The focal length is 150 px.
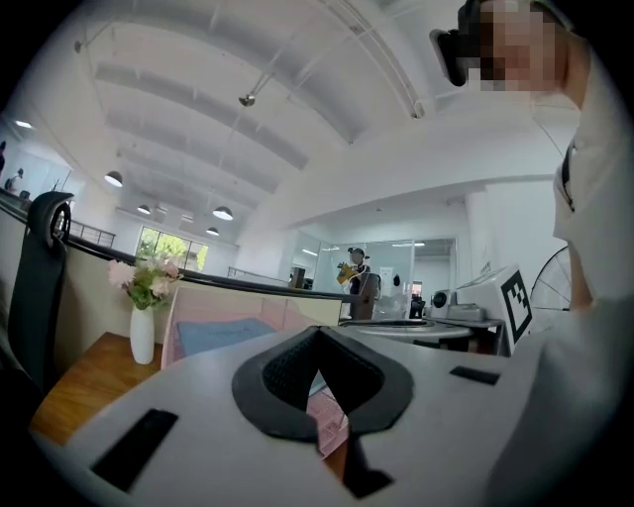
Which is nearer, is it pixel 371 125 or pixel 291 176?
pixel 371 125

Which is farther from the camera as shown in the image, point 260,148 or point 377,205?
point 260,148

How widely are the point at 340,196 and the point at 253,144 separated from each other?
2.31 metres

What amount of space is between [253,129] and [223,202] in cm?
315.4

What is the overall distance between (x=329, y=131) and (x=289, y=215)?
1823 mm

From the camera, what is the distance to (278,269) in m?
3.41

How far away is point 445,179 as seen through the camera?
120.3 cm

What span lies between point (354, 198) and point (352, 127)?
1344 mm

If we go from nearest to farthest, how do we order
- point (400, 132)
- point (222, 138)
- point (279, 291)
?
point (279, 291), point (400, 132), point (222, 138)

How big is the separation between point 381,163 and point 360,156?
1.579ft

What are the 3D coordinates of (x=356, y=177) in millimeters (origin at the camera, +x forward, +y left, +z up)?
(2101, -567, 1130)

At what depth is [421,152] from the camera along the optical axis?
1420mm

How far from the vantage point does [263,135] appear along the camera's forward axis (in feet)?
8.13

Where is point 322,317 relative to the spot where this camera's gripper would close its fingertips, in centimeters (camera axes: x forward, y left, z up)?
(86.9, -1.8, -39.5)

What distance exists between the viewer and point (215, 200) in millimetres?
4527

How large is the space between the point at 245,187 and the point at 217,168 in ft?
3.13

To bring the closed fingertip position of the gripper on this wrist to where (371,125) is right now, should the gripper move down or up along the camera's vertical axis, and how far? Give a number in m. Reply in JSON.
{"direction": "up", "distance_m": 2.144}

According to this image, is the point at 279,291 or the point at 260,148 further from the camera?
the point at 260,148

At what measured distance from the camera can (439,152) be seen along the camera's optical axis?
1.26 meters

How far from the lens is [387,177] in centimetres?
171.9

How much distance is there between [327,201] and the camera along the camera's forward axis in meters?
2.45

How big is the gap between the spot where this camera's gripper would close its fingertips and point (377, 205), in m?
2.10

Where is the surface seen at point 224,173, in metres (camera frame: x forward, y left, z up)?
(3.435, 2.579, 2.150)

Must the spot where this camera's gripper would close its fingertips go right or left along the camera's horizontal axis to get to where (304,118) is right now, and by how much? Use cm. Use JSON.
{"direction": "left", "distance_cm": 24.7}

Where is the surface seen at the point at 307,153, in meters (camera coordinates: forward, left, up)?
(2.885, 0.239, 2.117)

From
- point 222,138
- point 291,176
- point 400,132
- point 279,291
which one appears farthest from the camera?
point 291,176

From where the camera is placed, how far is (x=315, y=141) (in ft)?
8.27
